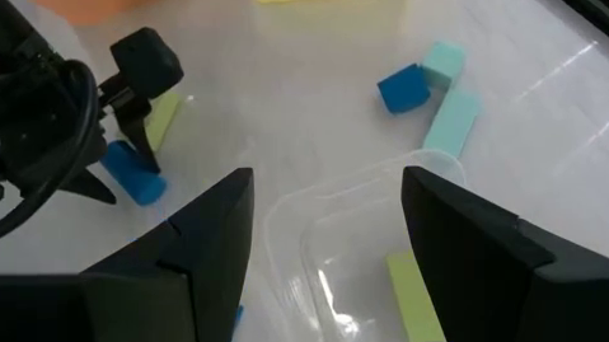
When packing items in order from the camera's right side to its left side, would the gripper be packed before the dark blue block at (404, 88)? Answer: No.
Turn this photo upside down. Is the gripper then to the left or right of the yellow-green block at (424, 329)? Answer: Right.
If a horizontal line swept up the image from its bottom edge, which would it touch first, the yellow-green block at (424, 329) or the dark blue block at (404, 88)? Answer: The yellow-green block.
For someone standing behind the camera and looking the same way, is the light teal block at (460, 107) to their left or right? Answer: Right.
